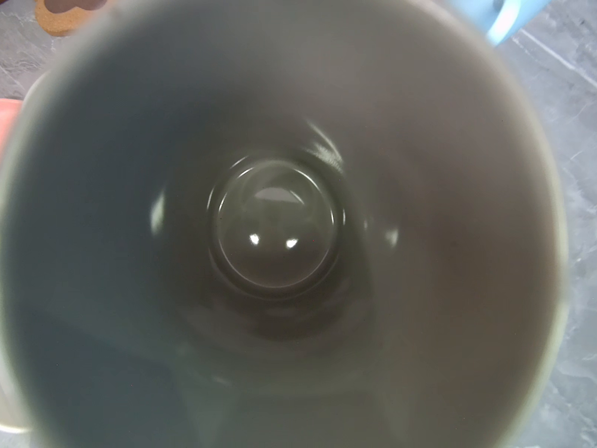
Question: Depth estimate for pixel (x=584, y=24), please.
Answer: 32.3 cm

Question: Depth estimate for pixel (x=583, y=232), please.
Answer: 29.1 cm

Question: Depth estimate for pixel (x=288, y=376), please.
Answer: 7.8 cm

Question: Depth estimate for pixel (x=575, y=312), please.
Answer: 28.1 cm

